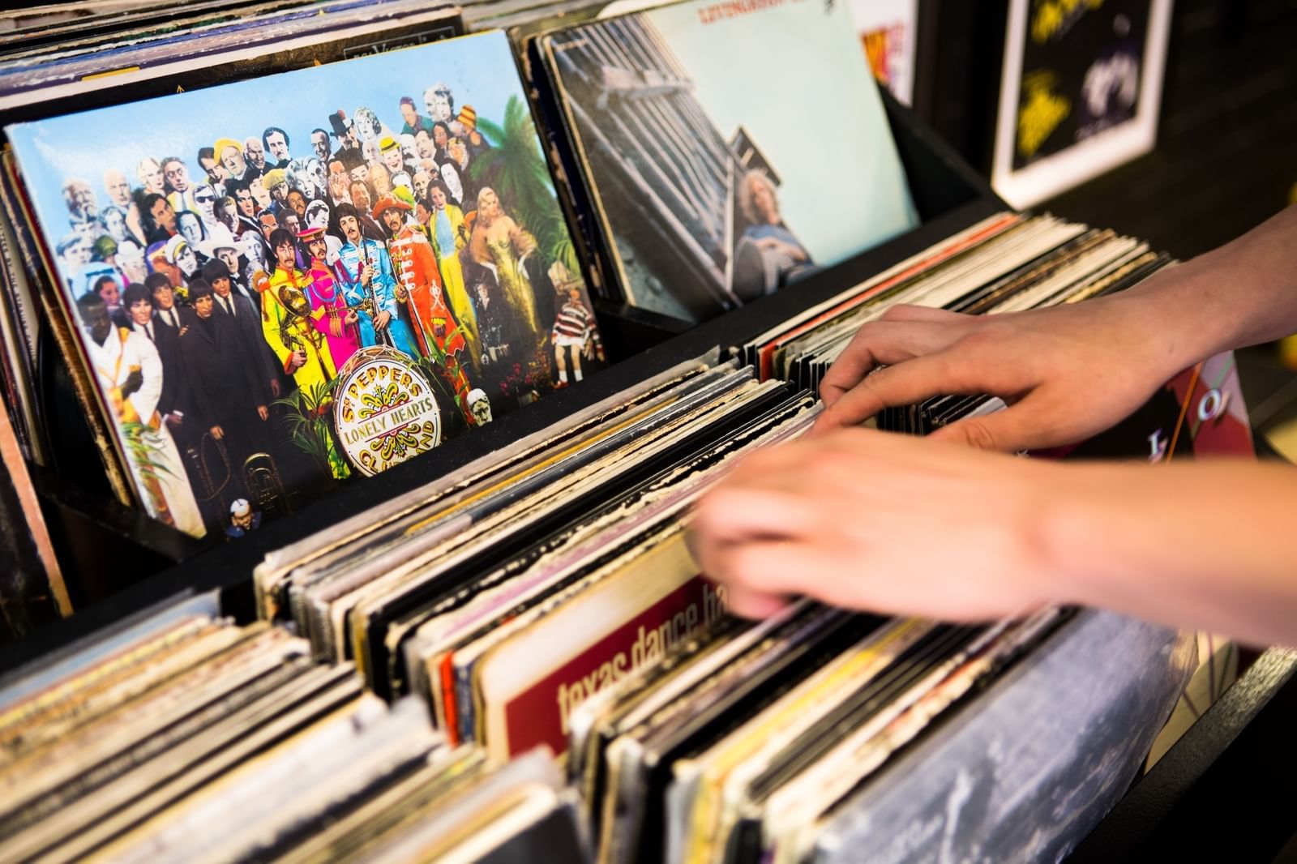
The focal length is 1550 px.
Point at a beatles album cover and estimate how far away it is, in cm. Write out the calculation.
Pixel: (308, 271)
Endpoints: (69, 318), (562, 224)
Apparent size = sqrt((562 - 69)^2 + (318 - 224)^2) = 502 px
Actual size ≈ 30.0 cm
Depth = focal length * actual size / apparent size = 1550 * 30.0 / 502 = 92.6 cm
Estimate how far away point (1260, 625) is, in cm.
69.4
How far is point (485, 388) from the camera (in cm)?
100.9
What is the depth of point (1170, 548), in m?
0.682
